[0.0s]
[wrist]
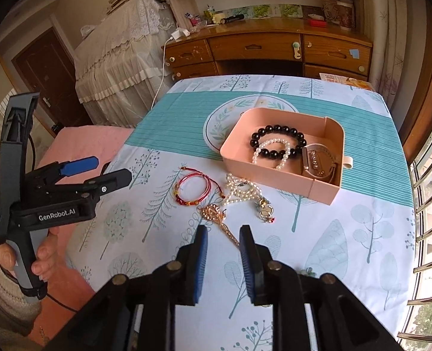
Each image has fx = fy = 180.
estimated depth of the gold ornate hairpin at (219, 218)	254 millimetres
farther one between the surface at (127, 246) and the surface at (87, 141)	the surface at (87, 141)
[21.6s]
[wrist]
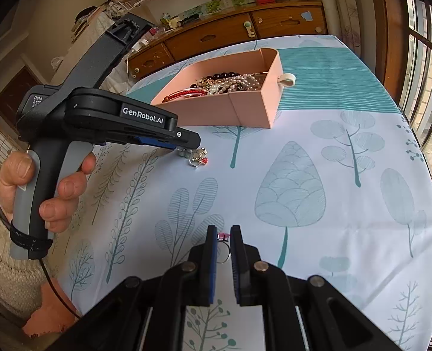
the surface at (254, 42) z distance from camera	381 millimetres
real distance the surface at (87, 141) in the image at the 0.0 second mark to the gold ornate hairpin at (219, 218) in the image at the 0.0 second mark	1031 millimetres
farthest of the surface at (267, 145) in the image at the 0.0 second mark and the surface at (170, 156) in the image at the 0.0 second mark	the surface at (170, 156) in the image at the 0.0 second mark
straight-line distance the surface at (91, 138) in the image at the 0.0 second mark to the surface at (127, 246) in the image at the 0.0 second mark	922 millimetres
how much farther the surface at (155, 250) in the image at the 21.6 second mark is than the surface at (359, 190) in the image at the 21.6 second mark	48 millimetres
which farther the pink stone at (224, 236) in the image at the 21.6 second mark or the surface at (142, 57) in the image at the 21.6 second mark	the surface at (142, 57) in the image at the 21.6 second mark
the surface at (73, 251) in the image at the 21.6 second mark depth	222 millimetres
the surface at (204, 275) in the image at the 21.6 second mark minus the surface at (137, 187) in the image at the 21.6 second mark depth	-152 millimetres
